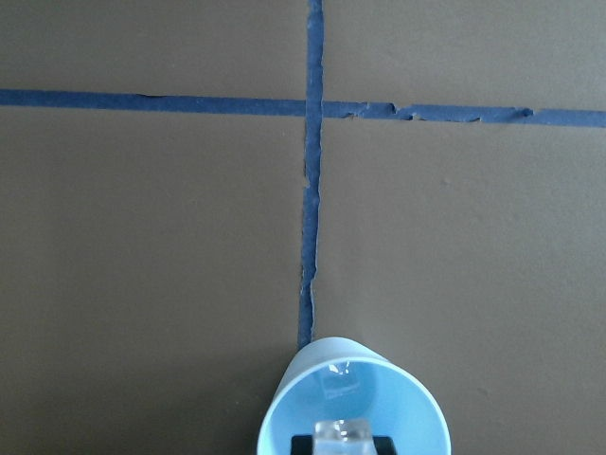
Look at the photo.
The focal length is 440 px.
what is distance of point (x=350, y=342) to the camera 239 mm
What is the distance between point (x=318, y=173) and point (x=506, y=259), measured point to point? 122 mm
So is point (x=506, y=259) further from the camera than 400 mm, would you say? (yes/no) No
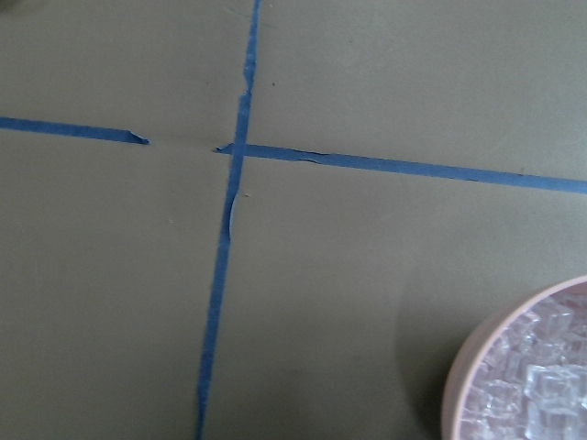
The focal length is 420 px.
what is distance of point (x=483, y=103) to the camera 351 mm
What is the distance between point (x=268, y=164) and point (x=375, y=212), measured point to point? 96 mm
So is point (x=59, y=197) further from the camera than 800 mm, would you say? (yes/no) No
